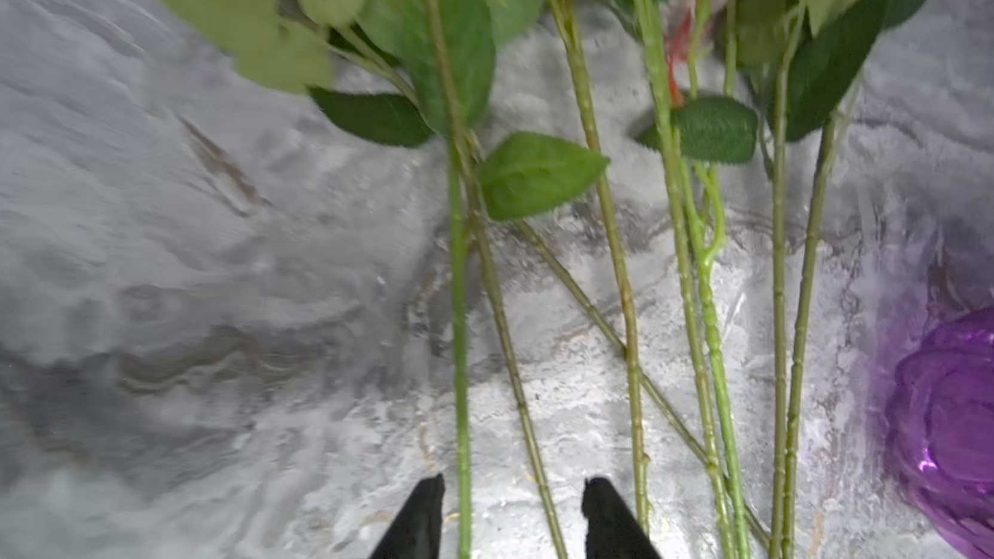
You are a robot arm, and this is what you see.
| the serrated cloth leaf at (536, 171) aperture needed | 0.03 m |
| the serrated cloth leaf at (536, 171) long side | 0.04 m |
